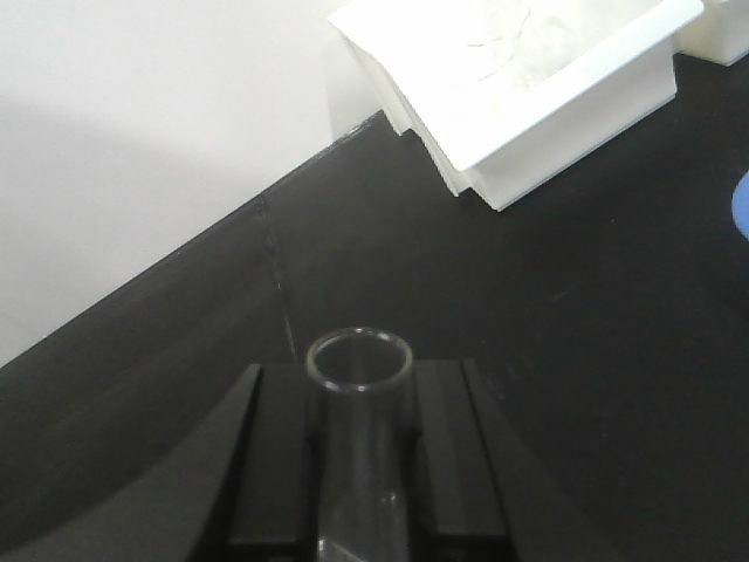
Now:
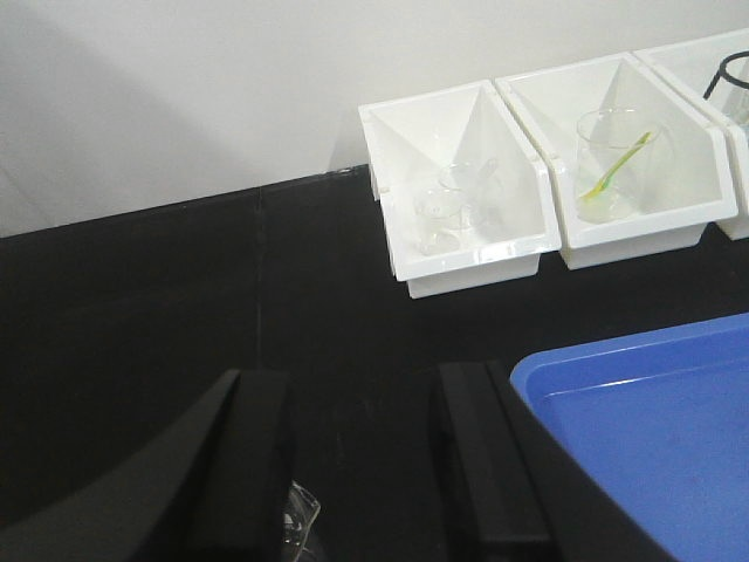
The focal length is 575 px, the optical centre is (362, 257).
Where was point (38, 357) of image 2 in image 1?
[22, 498]
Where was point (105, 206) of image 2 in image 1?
[91, 289]
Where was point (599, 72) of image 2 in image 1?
out of view
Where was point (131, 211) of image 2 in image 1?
[123, 284]
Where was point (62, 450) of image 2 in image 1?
out of view
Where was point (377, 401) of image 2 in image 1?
[502, 369]
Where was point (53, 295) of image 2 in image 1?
[41, 413]
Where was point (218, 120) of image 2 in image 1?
[173, 123]
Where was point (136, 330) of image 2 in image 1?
[136, 415]
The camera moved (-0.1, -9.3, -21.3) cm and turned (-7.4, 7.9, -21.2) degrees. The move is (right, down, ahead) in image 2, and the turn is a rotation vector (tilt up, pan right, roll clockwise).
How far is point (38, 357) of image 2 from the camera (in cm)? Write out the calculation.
Same point in image 1: (22, 498)
Lens distortion: small
Without the rotation = (22, 498) rotated by (7.4, -7.9, 21.2) degrees = (-138, 275)
Shift in x = -138 - 38 = -176 px
Pixels from centre = -138 - 362 = -500 px
Depth = (focal length × move right - pixels from centre × move ahead) / shift = (575 × (-0.1) - (-500) × (-21.3)) / (-176) = (-57.5 - 10650) / (-176) = -10707.5 / (-176) = 60.8 cm
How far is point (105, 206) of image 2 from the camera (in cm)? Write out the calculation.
Same point in image 1: (91, 289)
Lens distortion: small
Without the rotation = (91, 289) rotated by (7.4, -7.9, 21.2) degrees = (6, 91)
Shift in y = 91 - 206 = -115 px
Pixels from centre = 91 - 257 = -166 px
Depth = (focal length × move down - pixels from centre × move ahead) / shift = (575 × (-9.3) - (-166) × (-21.3)) / (-115) = (-5347.5 - 3535.8) / (-115) = -8883.3 / (-115) = 77.2 cm
